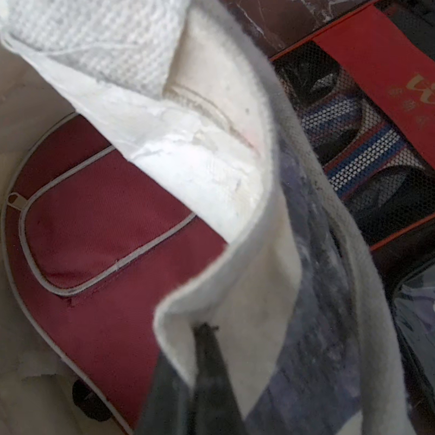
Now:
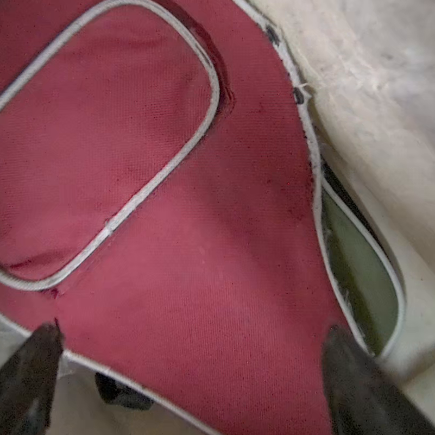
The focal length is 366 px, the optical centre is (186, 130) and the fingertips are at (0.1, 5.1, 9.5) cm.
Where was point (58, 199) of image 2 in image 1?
[91, 238]
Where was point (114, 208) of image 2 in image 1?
[124, 253]
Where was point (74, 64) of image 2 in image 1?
[122, 159]
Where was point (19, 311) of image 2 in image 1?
[45, 307]
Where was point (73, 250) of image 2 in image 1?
[90, 274]
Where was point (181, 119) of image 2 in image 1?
[178, 208]
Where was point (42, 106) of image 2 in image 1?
[97, 179]
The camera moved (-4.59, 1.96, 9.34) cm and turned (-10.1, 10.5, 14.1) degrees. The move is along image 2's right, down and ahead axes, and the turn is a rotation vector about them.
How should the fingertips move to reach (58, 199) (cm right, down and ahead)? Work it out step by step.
Match in image 1: (91, 238)
Lens distortion: small, but non-square pixels can throw off triangulation
Depth by eye ~ 18.1 cm
Right of the camera ~ -6.3 cm
Down from the camera ~ 3.1 cm
Offset = (right, down, depth) - fingertips = (-6.3, 3.1, 18.1) - (0.1, 5.1, 9.5) = (-6.4, -2.0, 8.6) cm
Between the fingers? no
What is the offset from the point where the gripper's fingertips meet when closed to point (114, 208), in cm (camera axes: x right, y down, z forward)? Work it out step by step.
Match in image 1: (124, 253)
Lens distortion: small, but non-square pixels can throw off triangulation
Depth by eye ~ 18.2 cm
Right of the camera ~ -3.6 cm
Down from the camera ~ 3.6 cm
Offset = (right, down, depth) - fingertips = (-3.6, 3.6, 18.2) - (0.1, 5.1, 9.5) = (-3.7, -1.5, 8.7) cm
Between the fingers? no
